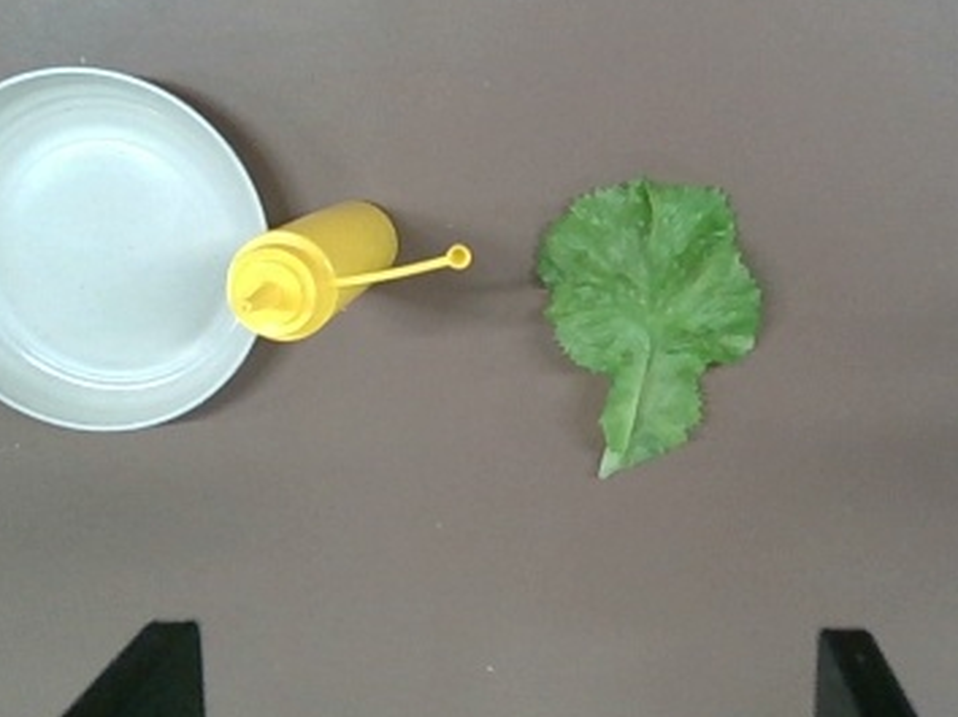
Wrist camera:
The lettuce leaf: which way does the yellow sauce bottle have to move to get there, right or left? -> right
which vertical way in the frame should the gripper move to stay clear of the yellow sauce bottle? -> down
